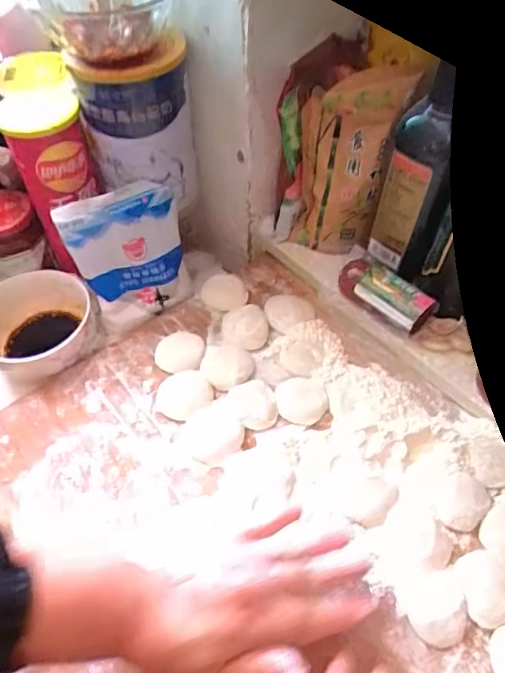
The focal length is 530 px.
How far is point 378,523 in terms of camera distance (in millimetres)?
418

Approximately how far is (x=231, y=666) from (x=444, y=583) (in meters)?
0.171

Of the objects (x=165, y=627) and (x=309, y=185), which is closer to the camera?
(x=165, y=627)

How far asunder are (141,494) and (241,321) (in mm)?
191

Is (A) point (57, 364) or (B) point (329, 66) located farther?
(A) point (57, 364)

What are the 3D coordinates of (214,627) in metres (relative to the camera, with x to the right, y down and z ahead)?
(-0.022, 0.171, 0.315)

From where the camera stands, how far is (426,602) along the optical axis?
0.385 meters

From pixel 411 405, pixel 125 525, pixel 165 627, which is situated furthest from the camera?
pixel 411 405

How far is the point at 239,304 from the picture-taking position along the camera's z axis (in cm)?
54.2

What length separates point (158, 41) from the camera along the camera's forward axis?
402 millimetres

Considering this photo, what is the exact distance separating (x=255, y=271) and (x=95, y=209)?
180 millimetres

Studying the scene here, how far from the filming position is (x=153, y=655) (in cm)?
30.6

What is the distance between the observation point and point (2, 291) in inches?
21.30

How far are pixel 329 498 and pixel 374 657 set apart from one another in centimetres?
11.5

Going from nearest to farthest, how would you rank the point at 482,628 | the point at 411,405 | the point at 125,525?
the point at 482,628
the point at 125,525
the point at 411,405

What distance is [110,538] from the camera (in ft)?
1.373

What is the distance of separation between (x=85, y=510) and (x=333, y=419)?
221mm

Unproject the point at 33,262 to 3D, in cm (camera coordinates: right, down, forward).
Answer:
(-22.2, -7.6, 54.4)

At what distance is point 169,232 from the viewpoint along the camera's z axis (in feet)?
1.665

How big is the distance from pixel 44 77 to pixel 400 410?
44.7 cm

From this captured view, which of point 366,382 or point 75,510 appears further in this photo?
point 366,382

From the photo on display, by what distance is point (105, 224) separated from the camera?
0.472 m

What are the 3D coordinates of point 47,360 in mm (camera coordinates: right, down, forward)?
(-188, 22, 491)
